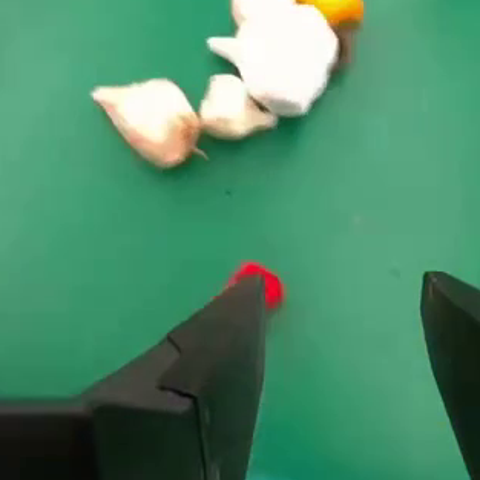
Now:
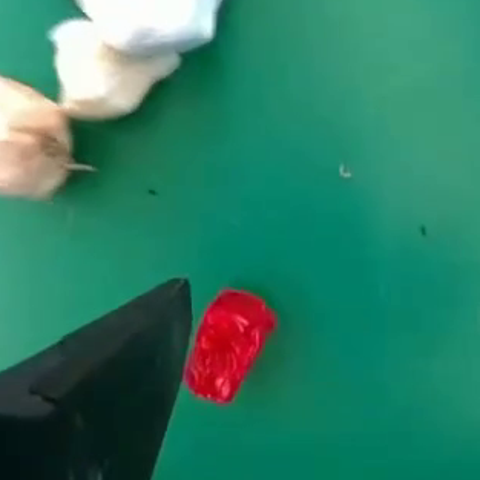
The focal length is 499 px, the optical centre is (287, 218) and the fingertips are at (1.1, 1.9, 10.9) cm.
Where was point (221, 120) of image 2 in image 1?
[288, 167]
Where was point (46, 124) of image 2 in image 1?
[193, 121]
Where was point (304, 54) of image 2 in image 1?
[351, 147]
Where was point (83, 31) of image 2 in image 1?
[234, 82]
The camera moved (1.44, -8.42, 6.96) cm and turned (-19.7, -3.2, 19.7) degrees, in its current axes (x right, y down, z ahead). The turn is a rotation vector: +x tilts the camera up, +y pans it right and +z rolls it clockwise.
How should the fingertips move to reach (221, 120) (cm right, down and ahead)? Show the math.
In image 1: (288, 167)
Lens distortion: small
With the camera's turn undone = (288, 167) rotated by (19.7, 3.2, -19.7) degrees = (267, -19)
Disparity in y = -19 - 120 = -139 px
Pixels from centre = -19 - 218 = -237 px
Depth = (focal length * move down - pixels from centre * move ahead) / disparity = (499 * (-8.42) - (-237) * 6.96) / (-139) = (-4201.58 - (-1649.52)) / (-139) = -2552.06 / (-139) = 18.4 cm
Right of the camera = (x - centre x) * depth / focal length = (221 - 287) * 18.4 / 499 = -2.4 cm
Down from the camera = (y - centre y) * depth / focal length = (120 - 218) * 18.4 / 499 = -3.6 cm
From the fingertips = (right, down, depth) - fingertips = (-2.4, -3.6, 18.4) - (1.1, 1.9, 10.9) = (-3.5, -5.5, 7.5) cm
Would the fingertips close on that exact spot? no
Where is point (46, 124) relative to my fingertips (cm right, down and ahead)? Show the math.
In image 1: (193, 121)
Lens distortion: small
With the camera's turn undone = (193, 121) rotated by (19.7, 3.2, -19.7) degrees = (150, -32)
Disparity in y = -32 - 124 = -156 px
Pixels from centre = -32 - 218 = -250 px
Depth = (focal length * move down - pixels from centre * move ahead) / disparity = (499 * (-8.42) - (-250) * 6.96) / (-156) = (-4201.58 - (-1740)) / (-156) = -2461.58 / (-156) = 15.8 cm
Right of the camera = (x - centre x) * depth / focal length = (46 - 287) * 15.8 / 499 = -7.6 cm
Down from the camera = (y - centre y) * depth / focal length = (124 - 218) * 15.8 / 499 = -3.0 cm
From the fingertips = (right, down, depth) - fingertips = (-7.6, -3.0, 15.8) - (1.1, 1.9, 10.9) = (-8.7, -4.9, 4.9) cm
Would the fingertips close on that exact spot? no
